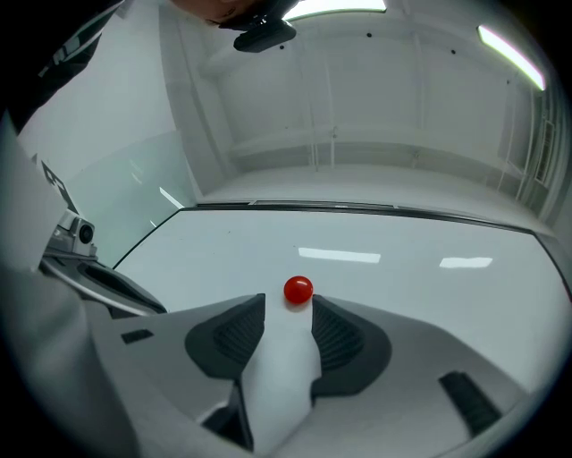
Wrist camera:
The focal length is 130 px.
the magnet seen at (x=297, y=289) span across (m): 0.029
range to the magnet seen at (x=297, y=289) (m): 0.121
